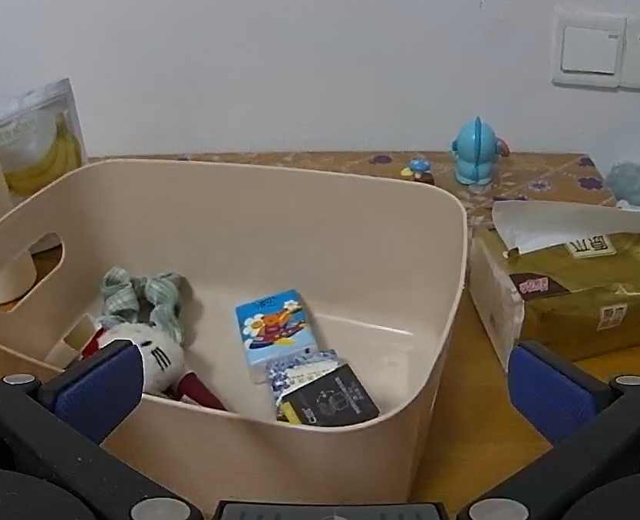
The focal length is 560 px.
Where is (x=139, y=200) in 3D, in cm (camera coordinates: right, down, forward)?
(-13.7, -4.4, 42.1)

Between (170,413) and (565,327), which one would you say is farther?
(565,327)

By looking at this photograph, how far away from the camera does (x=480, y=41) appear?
1.920 feet

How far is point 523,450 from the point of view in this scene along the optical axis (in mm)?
313

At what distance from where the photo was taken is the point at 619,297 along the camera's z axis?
33.3 cm

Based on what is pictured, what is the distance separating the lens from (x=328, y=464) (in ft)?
0.683

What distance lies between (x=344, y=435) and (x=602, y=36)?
1.852 feet

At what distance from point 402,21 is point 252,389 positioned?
0.428 metres

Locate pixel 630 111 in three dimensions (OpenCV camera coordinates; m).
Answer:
(0.374, -0.173, 0.602)

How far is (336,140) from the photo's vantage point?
26.52 inches

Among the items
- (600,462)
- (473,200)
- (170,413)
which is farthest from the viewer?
(473,200)

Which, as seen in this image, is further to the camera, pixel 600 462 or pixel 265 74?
pixel 265 74

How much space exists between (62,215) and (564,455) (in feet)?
1.316

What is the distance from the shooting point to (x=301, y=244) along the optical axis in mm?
397

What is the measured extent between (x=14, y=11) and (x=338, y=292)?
1.884 feet

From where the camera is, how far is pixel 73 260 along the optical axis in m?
0.411

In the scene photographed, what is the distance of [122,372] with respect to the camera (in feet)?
0.380

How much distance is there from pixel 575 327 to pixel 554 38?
38.2cm

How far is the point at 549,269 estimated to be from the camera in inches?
13.65

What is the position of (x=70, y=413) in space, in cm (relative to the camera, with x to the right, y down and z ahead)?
(-4.5, 2.8, 9.5)

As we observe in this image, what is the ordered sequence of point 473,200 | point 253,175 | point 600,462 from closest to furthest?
point 600,462 → point 253,175 → point 473,200

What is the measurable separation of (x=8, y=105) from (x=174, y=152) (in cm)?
25.7

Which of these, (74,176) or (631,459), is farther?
(74,176)
